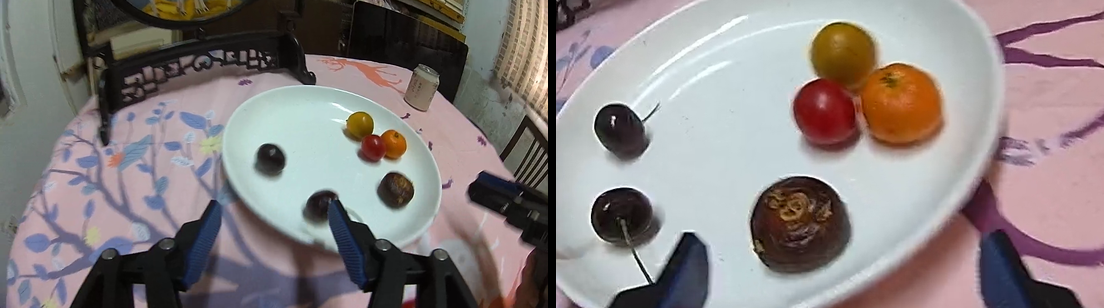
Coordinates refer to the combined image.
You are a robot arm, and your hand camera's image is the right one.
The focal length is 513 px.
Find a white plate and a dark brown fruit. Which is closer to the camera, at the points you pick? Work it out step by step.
White plate: pixel (721, 58), depth ≈ 33.0 cm
Dark brown fruit: pixel (801, 223), depth ≈ 19.2 cm
Compare the depths: 19.2 < 33.0
Closer to the camera: dark brown fruit
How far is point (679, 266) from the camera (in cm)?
9.8
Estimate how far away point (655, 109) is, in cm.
31.0
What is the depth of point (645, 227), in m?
0.225
